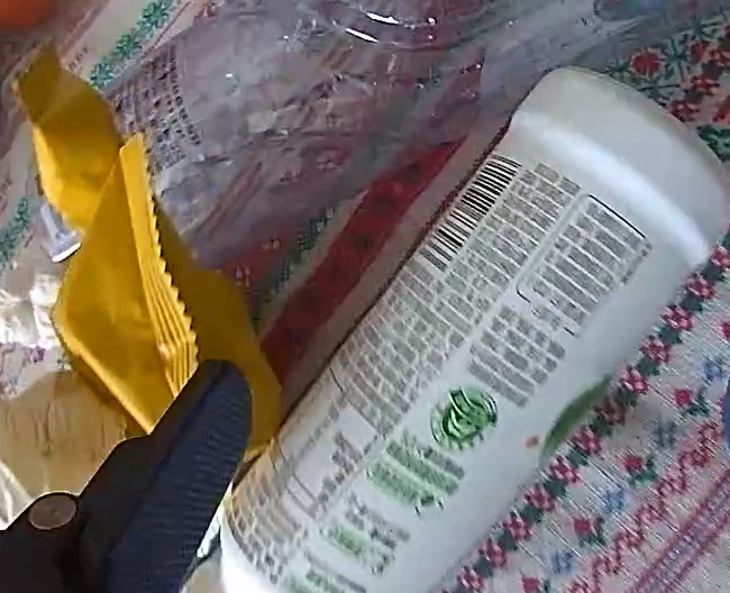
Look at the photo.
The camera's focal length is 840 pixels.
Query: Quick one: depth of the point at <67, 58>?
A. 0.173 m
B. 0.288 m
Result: B.
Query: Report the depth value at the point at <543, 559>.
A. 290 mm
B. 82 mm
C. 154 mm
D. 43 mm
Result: C.
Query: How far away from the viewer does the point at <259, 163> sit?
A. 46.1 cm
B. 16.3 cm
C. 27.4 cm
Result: B.
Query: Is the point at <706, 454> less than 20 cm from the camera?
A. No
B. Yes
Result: B.
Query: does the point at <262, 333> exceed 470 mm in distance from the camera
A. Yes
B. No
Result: B.
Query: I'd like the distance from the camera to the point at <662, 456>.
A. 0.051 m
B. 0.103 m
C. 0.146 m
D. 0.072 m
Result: C.
